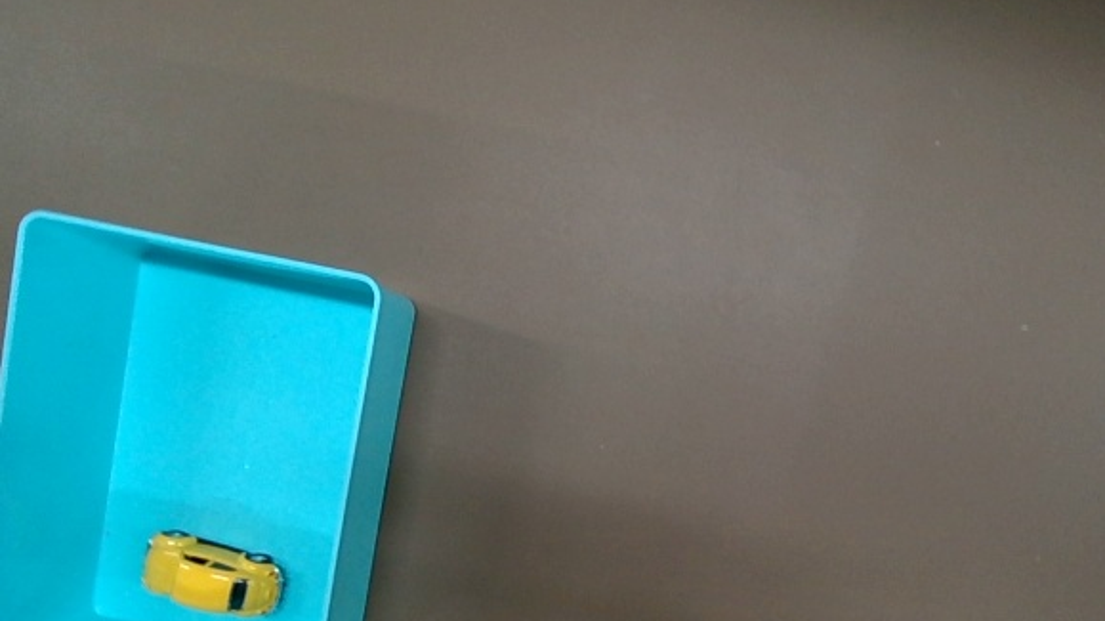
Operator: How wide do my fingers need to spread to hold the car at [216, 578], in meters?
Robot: Width-wise, the car at [216, 578] comes in at 0.053 m.
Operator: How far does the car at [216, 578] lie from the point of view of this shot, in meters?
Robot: The depth of the car at [216, 578] is 0.555 m.
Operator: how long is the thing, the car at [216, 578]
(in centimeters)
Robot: Measured along its longest side, the car at [216, 578] is about 10.4 cm.
